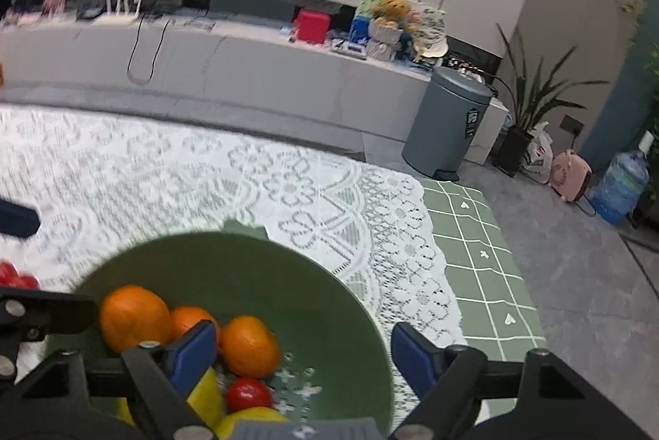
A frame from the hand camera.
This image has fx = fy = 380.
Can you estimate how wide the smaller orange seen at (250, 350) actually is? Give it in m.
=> 0.038 meters
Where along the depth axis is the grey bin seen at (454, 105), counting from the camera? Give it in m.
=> 1.225 meters
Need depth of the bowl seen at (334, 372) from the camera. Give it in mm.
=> 248 millimeters
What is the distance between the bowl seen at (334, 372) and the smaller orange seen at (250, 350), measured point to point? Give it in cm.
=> 6.0 centimeters
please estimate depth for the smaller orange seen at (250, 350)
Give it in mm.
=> 238 millimeters
